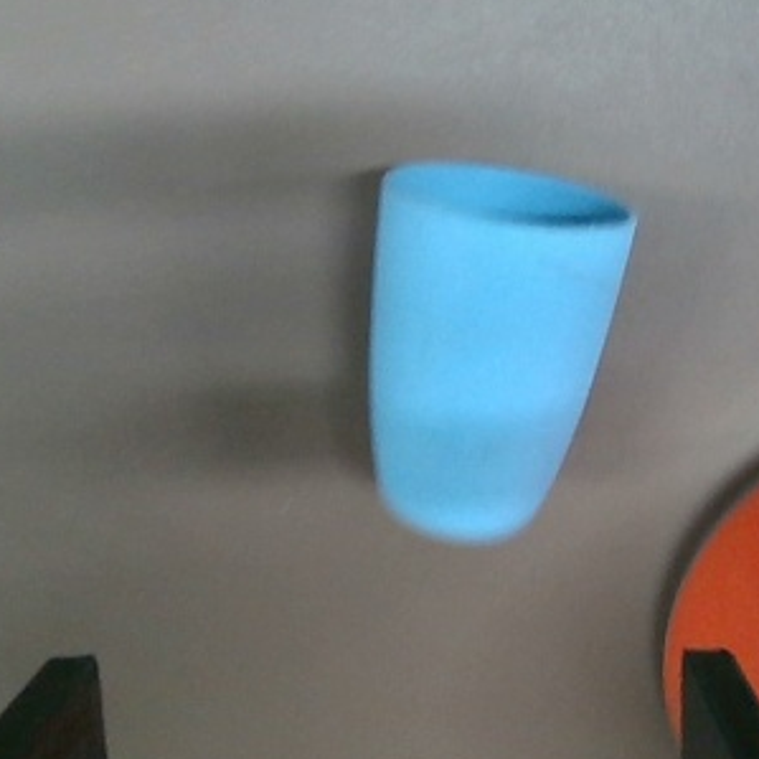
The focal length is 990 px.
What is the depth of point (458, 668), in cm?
37.5
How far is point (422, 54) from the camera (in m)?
0.319
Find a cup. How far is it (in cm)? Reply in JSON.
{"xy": [498, 262], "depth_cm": 27.7}
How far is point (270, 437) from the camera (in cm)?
35.1
